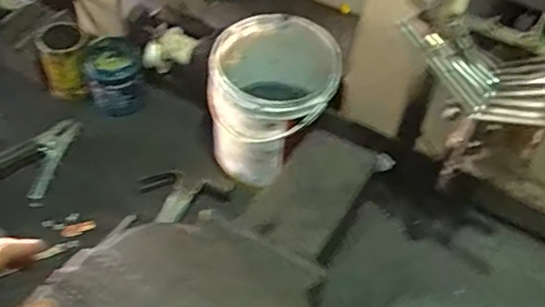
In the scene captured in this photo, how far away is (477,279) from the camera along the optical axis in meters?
0.834

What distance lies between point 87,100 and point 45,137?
0.381 feet

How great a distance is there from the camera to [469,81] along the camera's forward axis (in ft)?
2.113

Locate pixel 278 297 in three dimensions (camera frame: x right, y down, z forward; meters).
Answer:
(0.005, 0.126, 0.509)

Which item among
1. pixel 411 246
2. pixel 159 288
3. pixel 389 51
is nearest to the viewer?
pixel 159 288

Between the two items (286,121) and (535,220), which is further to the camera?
(535,220)

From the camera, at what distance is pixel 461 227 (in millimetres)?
892

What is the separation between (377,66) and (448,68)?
356 mm

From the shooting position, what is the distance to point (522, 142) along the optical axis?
1.095 m

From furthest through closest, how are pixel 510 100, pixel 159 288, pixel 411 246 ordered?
1. pixel 411 246
2. pixel 510 100
3. pixel 159 288

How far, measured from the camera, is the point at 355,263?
81.1cm

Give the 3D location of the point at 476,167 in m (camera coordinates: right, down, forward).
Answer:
(0.375, 0.026, 1.069)

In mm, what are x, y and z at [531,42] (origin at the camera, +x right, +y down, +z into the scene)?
(287, -123, 645)

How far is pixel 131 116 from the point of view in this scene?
1000 millimetres

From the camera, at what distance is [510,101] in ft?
2.046

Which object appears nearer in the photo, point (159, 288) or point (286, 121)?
point (159, 288)

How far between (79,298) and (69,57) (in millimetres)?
563

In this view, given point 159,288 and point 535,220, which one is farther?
point 535,220

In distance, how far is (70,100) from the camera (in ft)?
3.310

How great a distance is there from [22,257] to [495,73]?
1.737ft

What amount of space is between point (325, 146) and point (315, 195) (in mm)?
66

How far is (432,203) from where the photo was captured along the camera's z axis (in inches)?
35.17

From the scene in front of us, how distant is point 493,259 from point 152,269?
22.11 inches
